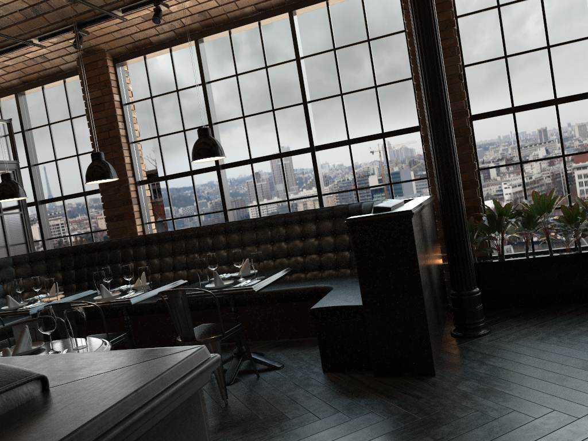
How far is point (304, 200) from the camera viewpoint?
19.6 feet

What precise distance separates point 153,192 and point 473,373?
15.3ft

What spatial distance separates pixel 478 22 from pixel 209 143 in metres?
3.10

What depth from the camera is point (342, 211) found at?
520 cm

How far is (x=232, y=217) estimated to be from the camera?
20.7ft

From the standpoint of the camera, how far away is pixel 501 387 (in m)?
3.14

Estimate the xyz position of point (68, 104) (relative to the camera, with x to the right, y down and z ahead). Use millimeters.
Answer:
(-3087, -1581, 6957)

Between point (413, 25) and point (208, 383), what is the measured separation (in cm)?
334

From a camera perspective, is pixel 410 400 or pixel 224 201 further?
pixel 224 201

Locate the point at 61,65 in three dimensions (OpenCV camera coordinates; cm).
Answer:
(-307, -205, 673)

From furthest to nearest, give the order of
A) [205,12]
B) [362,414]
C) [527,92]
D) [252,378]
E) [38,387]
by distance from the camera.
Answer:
[205,12], [527,92], [252,378], [362,414], [38,387]

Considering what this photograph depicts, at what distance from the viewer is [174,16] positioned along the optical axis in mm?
5915

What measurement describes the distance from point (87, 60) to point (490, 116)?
495cm

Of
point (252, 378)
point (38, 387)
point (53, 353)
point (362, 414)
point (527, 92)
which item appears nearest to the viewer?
point (38, 387)

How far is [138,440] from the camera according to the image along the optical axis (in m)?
0.64

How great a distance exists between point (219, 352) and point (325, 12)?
3937 mm

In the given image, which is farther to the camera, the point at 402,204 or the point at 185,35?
the point at 185,35

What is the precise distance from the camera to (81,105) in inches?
272

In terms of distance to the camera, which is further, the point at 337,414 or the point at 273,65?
the point at 273,65

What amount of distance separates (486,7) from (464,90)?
0.88 metres

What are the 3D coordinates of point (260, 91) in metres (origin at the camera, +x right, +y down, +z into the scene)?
(-0.40, -1.53, 6.02)

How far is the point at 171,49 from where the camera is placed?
6355 mm

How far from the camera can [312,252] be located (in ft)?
17.5
